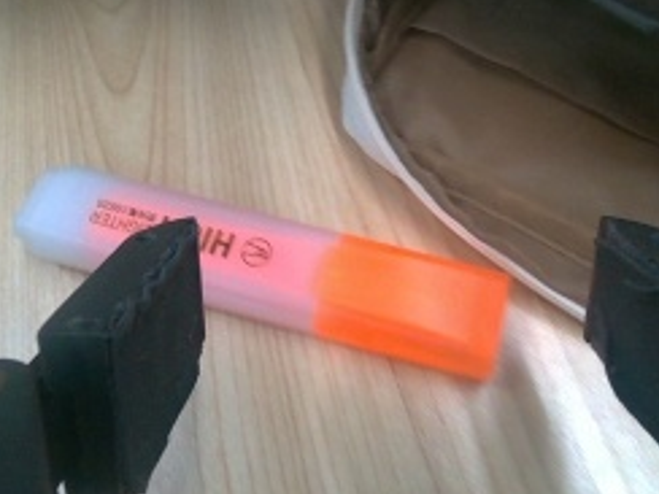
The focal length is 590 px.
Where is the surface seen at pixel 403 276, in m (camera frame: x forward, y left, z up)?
(0.130, -0.017, -0.006)

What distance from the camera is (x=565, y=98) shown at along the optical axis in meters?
0.15

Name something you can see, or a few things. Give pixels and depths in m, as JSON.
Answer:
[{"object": "orange highlighter", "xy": [268, 268], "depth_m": 0.134}]

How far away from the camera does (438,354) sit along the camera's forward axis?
127 millimetres

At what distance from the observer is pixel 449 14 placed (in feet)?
0.53

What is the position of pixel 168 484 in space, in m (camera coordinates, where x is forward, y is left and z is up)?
(0.129, 0.034, -0.051)

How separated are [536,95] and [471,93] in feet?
0.06

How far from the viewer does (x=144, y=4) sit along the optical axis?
0.19 metres

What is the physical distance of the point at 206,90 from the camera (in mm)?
175

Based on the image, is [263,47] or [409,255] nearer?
[409,255]

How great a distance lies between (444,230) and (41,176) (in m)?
0.10

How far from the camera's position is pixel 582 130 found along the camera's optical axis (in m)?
0.15

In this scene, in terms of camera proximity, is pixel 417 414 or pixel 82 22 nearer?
pixel 417 414

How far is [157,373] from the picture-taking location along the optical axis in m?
0.08

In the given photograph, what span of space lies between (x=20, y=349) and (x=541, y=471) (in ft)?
0.41

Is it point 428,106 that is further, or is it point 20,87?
point 20,87

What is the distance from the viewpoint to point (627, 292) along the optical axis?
0.08 metres

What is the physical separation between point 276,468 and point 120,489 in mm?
61
